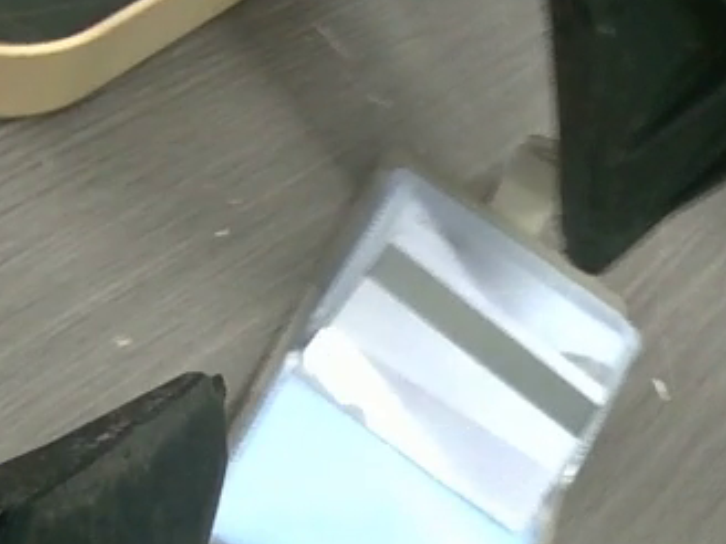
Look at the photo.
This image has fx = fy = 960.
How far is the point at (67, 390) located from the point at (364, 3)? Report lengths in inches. 6.8 in
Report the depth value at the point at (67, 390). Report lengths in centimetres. 27.1 cm
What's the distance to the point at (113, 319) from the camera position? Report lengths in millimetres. 282 mm
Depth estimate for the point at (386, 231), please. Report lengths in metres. 0.293 m
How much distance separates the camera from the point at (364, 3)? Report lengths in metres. 0.353 m
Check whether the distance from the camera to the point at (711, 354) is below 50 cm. yes
